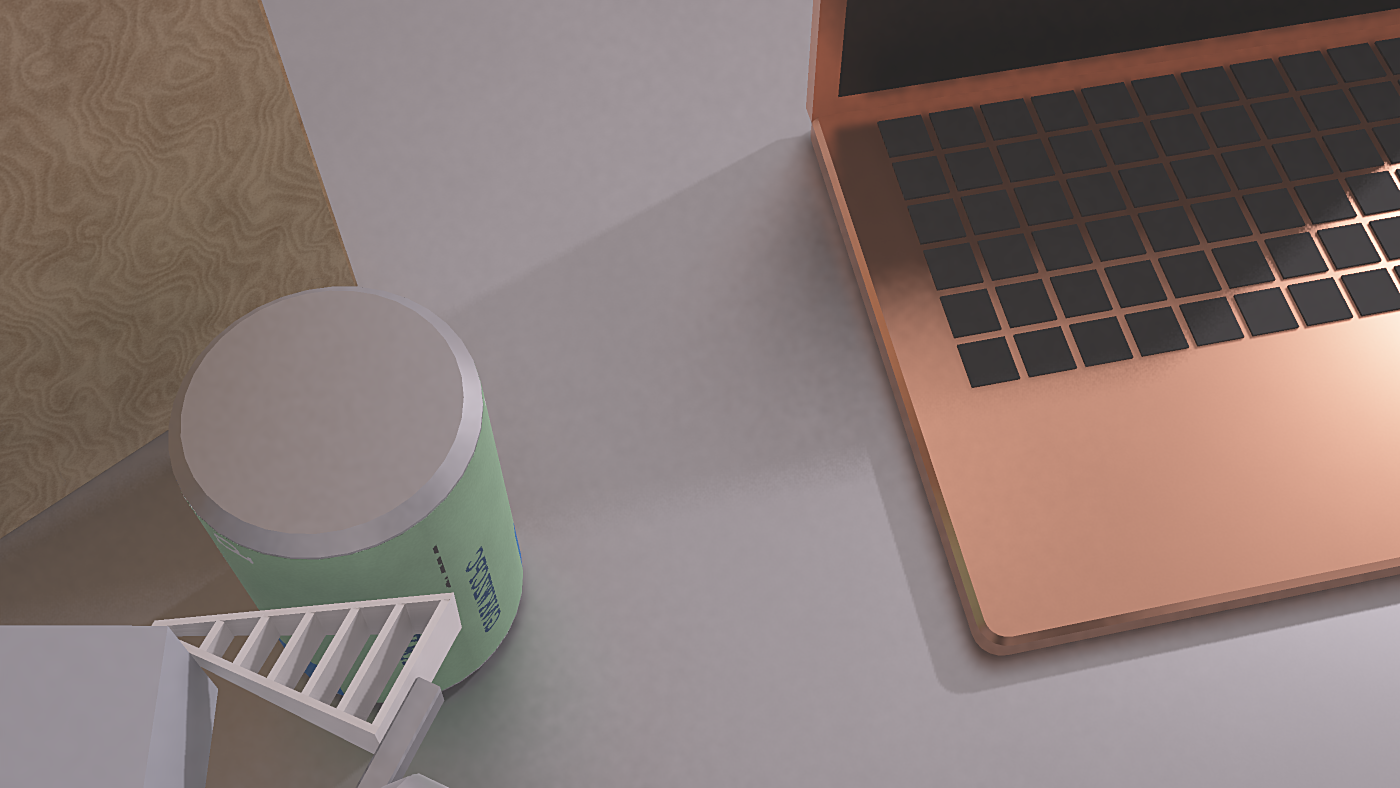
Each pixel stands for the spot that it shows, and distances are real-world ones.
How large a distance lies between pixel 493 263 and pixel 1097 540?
0.22 metres

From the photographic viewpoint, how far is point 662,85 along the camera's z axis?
1.775ft

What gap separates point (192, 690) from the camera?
30.8 centimetres

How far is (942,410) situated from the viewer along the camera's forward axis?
0.46 meters

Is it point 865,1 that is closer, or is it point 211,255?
point 211,255

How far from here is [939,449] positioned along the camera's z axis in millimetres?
452

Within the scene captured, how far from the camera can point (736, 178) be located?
519mm

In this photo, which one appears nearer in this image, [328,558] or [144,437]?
[328,558]

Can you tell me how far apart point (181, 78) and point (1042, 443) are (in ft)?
0.88

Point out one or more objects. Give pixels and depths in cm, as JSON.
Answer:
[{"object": "can", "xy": [351, 466], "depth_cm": 33.7}]

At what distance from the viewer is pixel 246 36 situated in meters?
0.38

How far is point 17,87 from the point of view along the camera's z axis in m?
0.34

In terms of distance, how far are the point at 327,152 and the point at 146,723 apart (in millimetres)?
287

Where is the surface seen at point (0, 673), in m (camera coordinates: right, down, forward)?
(-0.135, 0.054, 0.282)

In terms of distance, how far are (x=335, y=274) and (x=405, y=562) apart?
0.506 feet

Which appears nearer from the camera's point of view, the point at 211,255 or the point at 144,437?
the point at 211,255

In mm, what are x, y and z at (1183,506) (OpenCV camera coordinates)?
(146, 34, 443)

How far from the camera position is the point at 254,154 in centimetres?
40.8
